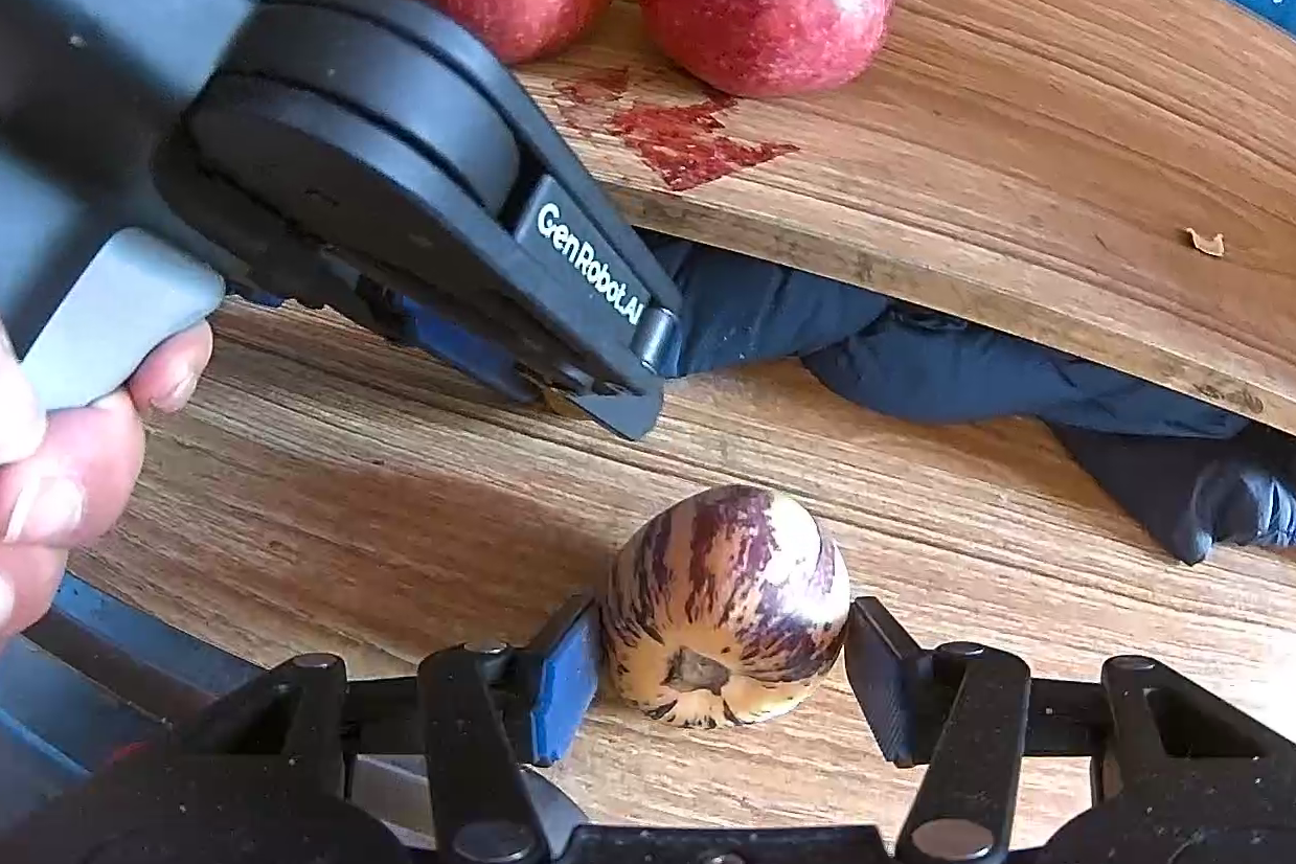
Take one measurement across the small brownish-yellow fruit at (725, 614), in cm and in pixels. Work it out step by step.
Physical size ~ 4.1 cm
Opposite edges: (725, 486), (725, 723)
Size in pixels = 723 - 486 = 237 px
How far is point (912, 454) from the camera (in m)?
0.223
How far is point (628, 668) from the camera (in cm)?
12.9
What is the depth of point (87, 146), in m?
0.063
